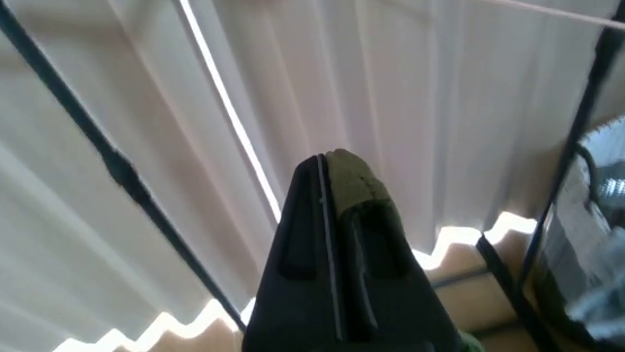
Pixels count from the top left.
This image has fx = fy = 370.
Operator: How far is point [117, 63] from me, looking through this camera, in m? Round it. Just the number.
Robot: 0.61
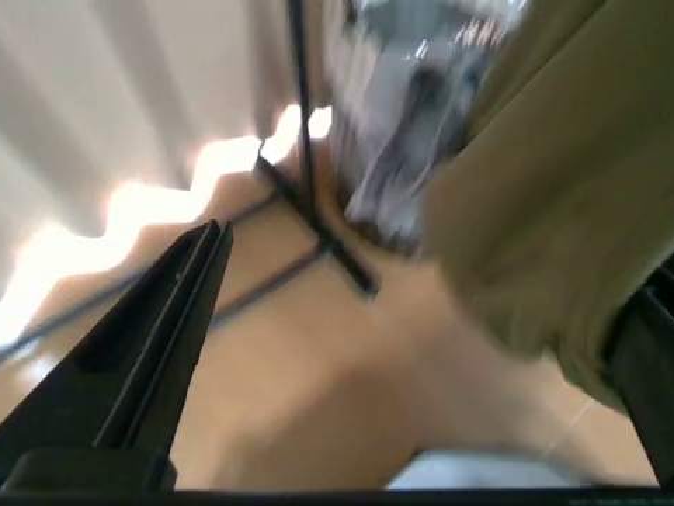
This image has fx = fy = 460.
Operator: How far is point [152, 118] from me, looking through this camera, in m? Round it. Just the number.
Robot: 0.76
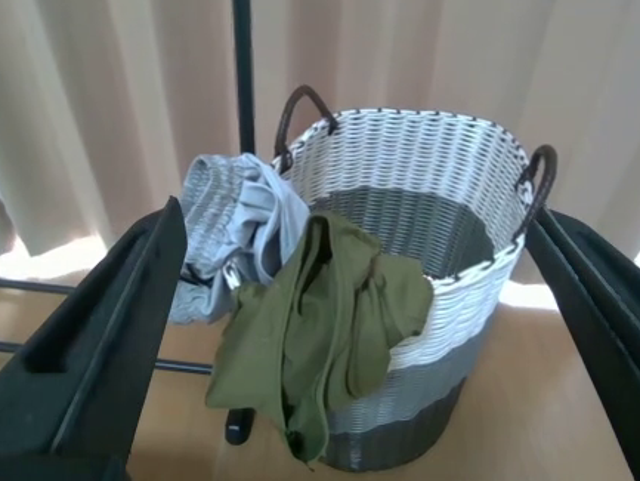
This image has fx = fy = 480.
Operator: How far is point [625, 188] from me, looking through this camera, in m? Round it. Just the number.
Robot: 0.93
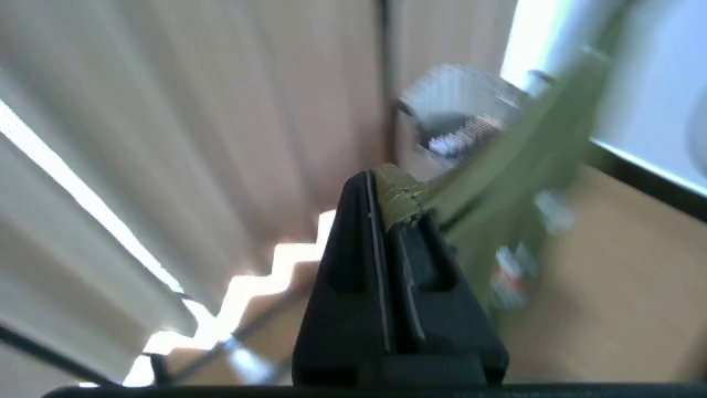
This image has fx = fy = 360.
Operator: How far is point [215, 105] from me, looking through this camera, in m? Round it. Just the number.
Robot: 0.74
